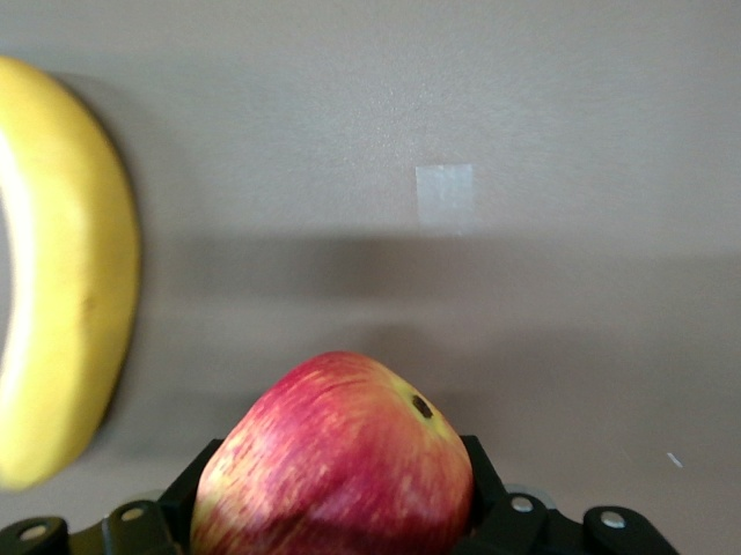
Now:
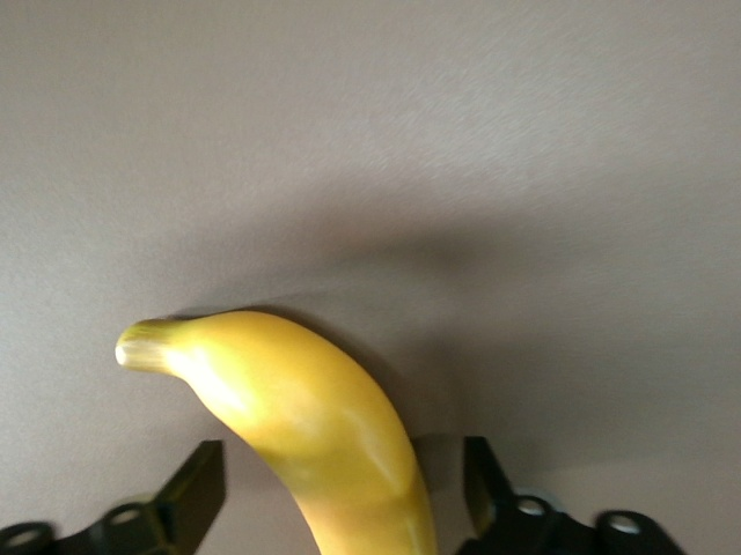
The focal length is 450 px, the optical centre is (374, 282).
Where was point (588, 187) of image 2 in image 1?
[299, 57]
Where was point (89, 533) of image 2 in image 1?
on the gripper
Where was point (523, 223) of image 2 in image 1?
[249, 70]
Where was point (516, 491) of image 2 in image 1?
on the gripper
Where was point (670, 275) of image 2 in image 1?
[340, 141]
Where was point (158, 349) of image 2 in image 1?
out of view
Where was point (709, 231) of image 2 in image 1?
[371, 116]
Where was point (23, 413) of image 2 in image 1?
out of view
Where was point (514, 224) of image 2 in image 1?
[242, 68]
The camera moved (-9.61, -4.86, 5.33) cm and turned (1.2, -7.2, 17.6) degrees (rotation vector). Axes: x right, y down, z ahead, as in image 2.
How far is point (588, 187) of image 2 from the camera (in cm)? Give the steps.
Match in image 1: (299, 57)
Lens distortion: small
With the camera's turn undone = (299, 57) rotated by (-1.2, 7.2, -17.6) degrees = (295, 97)
Shift in x = 295 − 588 = -293 px
Pixels from centre = 295 − 374 = -79 px
Depth = (focal length × move right − pixels from centre × move ahead) ÷ shift = (450 × (-9.61) − (-79) × 5.33) ÷ (-293) = (-4324.5 − (-421.07)) ÷ (-293) = -3903.43 ÷ (-293) = 13.3 cm
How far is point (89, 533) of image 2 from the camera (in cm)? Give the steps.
Match in image 1: it moves with the camera, so can't triangulate
Estimated depth ≈ 10.7 cm
